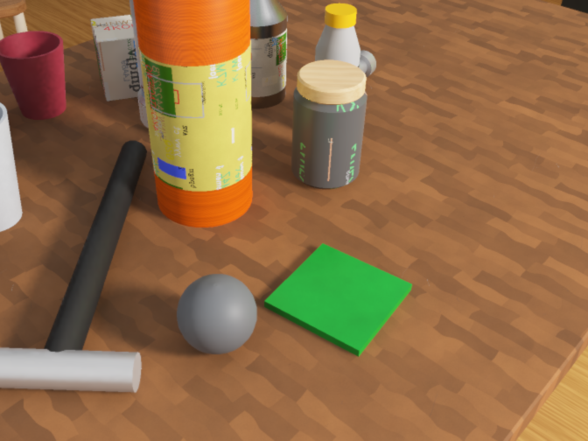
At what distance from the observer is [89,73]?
2.688 ft

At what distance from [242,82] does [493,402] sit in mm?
301

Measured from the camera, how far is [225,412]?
0.449 metres

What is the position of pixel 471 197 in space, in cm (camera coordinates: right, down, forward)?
(16.8, -2.2, 64.5)

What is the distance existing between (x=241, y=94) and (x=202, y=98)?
3.5 centimetres

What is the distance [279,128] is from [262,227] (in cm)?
16.9

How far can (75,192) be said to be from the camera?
0.634 metres

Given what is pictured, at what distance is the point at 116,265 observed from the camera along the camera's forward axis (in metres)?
0.557

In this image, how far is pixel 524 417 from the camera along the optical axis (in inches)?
17.95

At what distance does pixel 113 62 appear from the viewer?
2.434 feet

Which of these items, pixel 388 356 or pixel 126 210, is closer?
pixel 388 356

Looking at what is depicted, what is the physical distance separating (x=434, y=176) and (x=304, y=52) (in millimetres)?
300

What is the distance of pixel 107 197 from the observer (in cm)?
58.8

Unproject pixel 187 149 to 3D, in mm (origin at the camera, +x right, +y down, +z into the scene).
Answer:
(-86, -58, 547)

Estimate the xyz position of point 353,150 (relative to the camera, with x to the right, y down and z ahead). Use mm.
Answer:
(54, -64, 624)

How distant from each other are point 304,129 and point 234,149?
0.079m

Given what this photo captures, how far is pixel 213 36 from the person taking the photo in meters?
0.491

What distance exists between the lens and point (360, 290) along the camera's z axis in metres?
0.533

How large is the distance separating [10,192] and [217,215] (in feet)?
0.581
